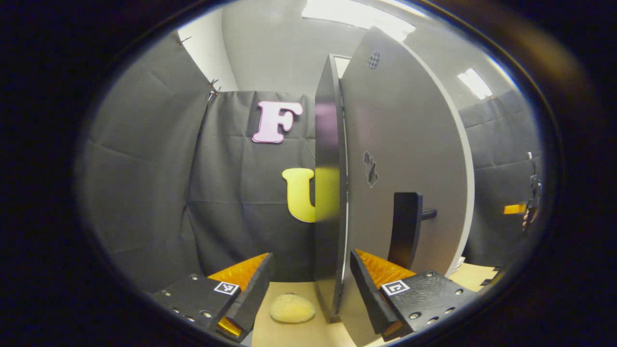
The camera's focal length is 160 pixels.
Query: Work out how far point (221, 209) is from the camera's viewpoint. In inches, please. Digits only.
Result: 26.5
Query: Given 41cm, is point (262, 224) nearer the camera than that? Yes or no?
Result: No
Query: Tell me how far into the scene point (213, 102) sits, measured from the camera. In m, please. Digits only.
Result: 0.790
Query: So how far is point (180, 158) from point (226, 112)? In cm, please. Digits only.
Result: 44.8
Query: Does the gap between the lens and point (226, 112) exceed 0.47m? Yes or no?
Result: Yes
